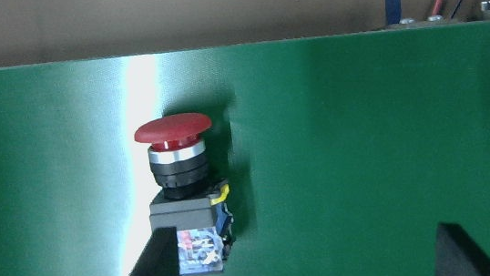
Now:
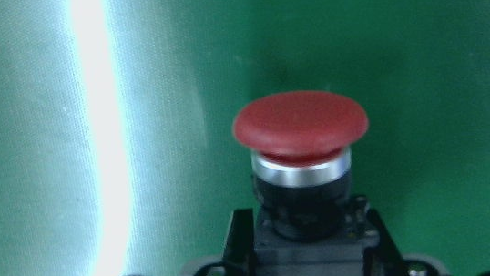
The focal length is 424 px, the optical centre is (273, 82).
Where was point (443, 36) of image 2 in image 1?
[460, 79]
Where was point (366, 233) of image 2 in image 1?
on the gripper
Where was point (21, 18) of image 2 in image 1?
[180, 73]
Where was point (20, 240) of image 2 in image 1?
hidden
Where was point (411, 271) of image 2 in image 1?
on the gripper
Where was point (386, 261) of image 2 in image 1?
on the gripper
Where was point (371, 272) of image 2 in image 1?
on the gripper
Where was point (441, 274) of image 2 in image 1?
on the gripper
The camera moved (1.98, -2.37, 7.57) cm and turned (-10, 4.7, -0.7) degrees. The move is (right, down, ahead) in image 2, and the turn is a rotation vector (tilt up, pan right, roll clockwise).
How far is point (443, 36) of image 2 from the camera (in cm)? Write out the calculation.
In image 1: (460, 79)
Lens distortion: small
With the camera's turn undone = (460, 79) rotated by (10, -4.7, 0.7) degrees = (423, 7)
Shift in y = 7 - 36 = -29 px
Pixels from centre = 7 - 82 = -75 px
Depth = (focal length · move down - pixels from centre · move ahead) / shift = (424 · (-2.37) - (-75) · 7.57) / (-29) = (-1004.88 - (-567.75)) / (-29) = -437.13 / (-29) = 15.1 cm
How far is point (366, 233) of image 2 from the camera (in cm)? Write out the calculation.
In image 1: it moves with the camera, so can't triangulate
Depth by eye ≈ 13.4 cm
